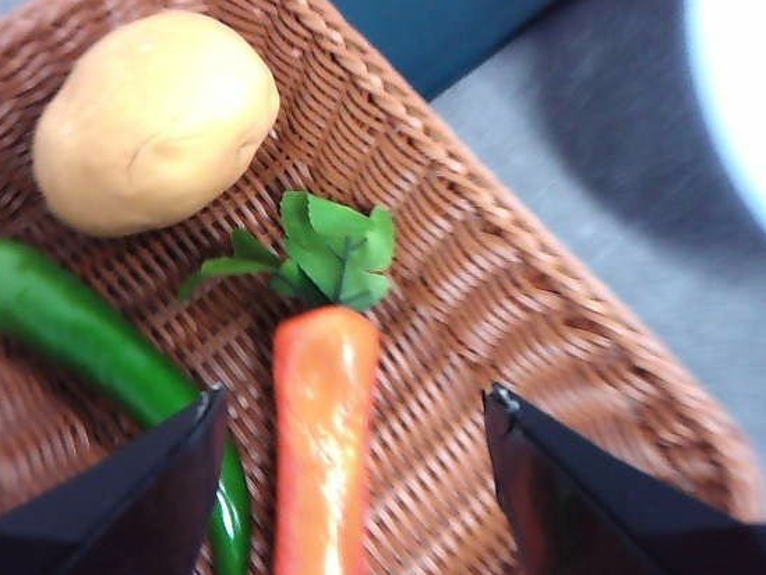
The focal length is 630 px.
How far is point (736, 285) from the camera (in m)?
0.282
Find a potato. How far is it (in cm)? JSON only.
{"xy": [166, 109], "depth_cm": 20.9}
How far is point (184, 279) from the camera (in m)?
0.252
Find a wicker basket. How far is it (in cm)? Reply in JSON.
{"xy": [491, 302], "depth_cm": 23.3}
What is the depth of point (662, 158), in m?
0.295
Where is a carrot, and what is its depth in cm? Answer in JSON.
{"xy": [339, 249], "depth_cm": 22.8}
